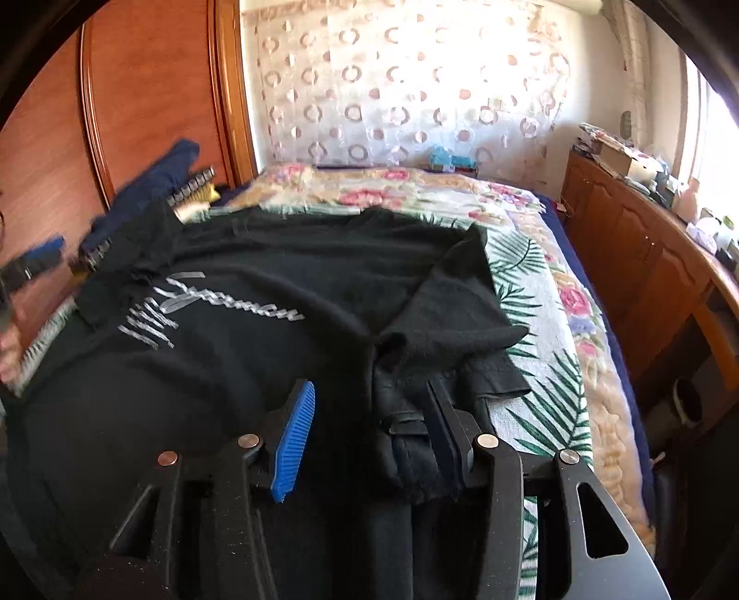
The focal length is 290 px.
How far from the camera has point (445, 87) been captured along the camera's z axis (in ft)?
4.38

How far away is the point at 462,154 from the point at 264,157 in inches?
59.09

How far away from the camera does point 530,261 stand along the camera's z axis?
1.087 feet

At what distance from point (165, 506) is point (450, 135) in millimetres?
2071

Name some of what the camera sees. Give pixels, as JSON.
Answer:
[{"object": "shirt", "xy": [259, 285]}]

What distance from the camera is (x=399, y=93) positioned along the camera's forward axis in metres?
1.44

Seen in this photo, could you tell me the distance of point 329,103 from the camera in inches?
61.53

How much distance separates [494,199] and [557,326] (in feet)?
3.39

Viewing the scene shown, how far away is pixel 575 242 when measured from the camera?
4.505ft

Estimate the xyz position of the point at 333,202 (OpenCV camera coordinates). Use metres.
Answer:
(-0.134, -0.454, 1.064)

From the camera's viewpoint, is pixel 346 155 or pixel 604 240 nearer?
pixel 604 240

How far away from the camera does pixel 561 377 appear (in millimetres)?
209

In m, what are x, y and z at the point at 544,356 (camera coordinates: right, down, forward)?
(0.161, 0.035, 0.224)

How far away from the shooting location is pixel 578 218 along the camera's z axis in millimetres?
1321

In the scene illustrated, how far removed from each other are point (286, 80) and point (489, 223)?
1.76 m

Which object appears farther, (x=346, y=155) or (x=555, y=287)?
(x=346, y=155)

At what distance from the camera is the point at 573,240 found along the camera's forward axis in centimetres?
139.1

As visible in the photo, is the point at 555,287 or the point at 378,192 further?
the point at 378,192
